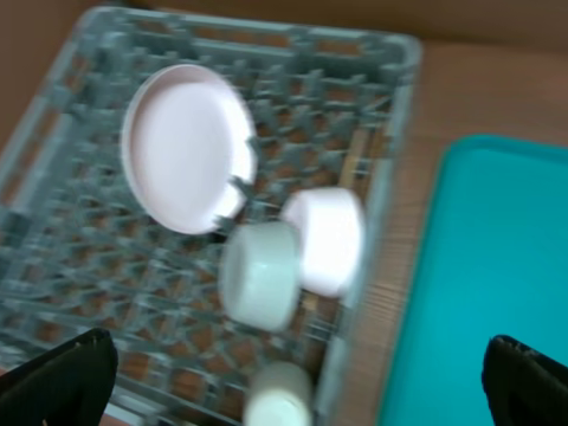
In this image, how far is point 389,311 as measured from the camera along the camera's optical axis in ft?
1.464

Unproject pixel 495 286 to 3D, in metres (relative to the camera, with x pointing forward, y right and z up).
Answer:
(0.427, 0.242, -0.085)

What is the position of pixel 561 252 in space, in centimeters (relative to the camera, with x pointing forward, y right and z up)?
(42.4, 31.9, -4.5)

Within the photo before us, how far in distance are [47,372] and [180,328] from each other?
42.5cm

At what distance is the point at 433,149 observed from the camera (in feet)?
1.638

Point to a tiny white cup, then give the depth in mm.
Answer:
(279, 397), 339 mm

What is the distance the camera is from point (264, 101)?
55.8 cm

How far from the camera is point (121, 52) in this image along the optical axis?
1.965ft

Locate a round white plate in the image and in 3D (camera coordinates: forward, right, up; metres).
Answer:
[184, 149], at (0.443, -0.113, 0.072)

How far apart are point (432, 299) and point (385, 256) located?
74 millimetres

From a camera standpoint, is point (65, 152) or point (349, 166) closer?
point (349, 166)

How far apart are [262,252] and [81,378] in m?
0.282

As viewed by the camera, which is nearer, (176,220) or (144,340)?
(176,220)

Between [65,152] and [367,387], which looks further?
[65,152]

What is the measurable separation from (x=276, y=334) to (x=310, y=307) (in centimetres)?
5.1

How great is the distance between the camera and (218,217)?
0.448 meters

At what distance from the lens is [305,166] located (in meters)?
0.514

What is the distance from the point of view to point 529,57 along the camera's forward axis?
0.514 m

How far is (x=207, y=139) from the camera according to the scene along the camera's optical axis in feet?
1.498
